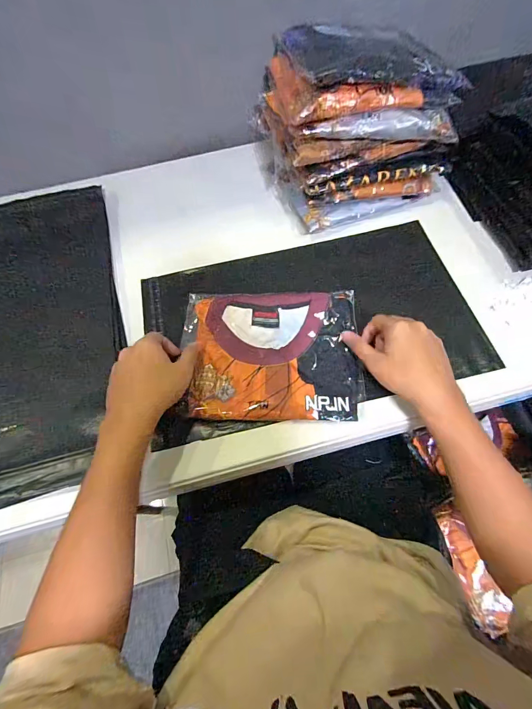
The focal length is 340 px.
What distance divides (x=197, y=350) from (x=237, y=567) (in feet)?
1.017

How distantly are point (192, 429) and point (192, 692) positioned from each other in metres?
0.242

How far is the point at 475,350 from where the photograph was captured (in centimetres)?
44.7

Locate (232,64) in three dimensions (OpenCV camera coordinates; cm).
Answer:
(-5.5, -48.5, 57.6)

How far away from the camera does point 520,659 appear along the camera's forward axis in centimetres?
29.1

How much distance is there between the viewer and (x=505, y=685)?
262 millimetres

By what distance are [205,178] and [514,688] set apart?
29.40 inches

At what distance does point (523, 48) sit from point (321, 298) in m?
0.553

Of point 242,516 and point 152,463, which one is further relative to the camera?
point 242,516

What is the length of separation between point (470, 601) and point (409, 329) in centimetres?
60.5

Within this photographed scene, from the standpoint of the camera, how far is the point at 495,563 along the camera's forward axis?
0.355m

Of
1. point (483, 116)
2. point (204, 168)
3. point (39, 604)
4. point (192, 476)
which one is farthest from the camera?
point (204, 168)

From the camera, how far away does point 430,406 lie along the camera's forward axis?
376 mm

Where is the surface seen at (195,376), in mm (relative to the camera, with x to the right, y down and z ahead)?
(-94, 30, 463)

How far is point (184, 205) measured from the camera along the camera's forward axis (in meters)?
0.604

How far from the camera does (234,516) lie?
1.658 feet

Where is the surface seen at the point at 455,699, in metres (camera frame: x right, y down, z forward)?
(0.144, 0.261, 0.253)

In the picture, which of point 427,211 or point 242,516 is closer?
point 242,516

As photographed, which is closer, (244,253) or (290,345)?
(290,345)

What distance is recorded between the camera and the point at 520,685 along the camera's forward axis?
260 millimetres

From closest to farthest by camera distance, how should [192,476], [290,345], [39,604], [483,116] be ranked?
[39,604]
[192,476]
[290,345]
[483,116]

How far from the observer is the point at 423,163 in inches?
21.20

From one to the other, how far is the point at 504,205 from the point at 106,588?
0.705 metres
